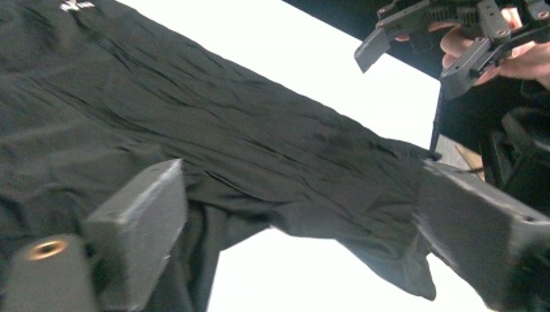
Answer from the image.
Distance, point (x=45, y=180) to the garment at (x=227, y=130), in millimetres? 137 millimetres
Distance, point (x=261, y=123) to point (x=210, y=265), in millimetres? 146 millimetres
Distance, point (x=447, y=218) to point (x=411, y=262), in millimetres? 173 millimetres
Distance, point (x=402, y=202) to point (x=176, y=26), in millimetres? 333 millimetres
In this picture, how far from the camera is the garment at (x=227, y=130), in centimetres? 26.0 centimetres
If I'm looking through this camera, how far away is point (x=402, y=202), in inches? 10.5 inches
